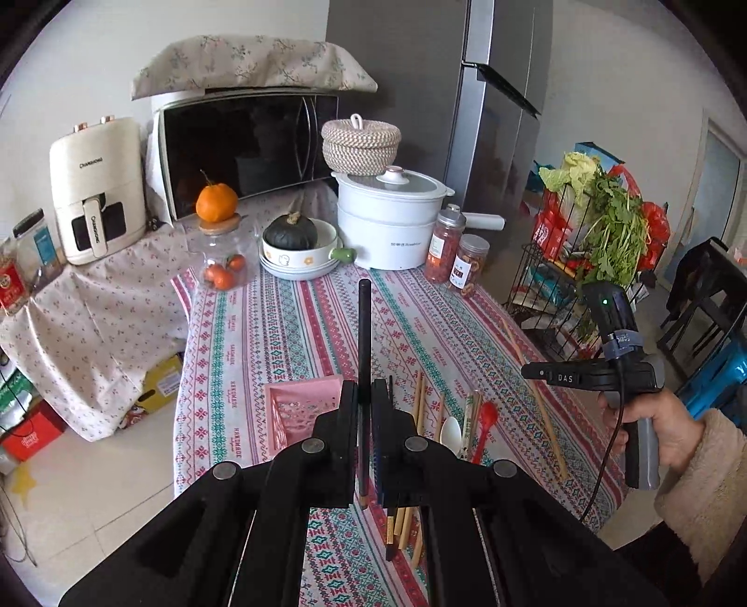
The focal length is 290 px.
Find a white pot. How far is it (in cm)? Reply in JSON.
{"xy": [382, 245], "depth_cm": 55.7}
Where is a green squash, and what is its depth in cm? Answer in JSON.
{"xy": [292, 232], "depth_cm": 51.0}
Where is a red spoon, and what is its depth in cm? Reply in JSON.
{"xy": [489, 413], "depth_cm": 35.4}
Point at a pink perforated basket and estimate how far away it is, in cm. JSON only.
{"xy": [294, 405], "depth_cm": 28.4}
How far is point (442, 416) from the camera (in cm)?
35.2
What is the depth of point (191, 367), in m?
0.37
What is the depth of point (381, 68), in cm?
63.7
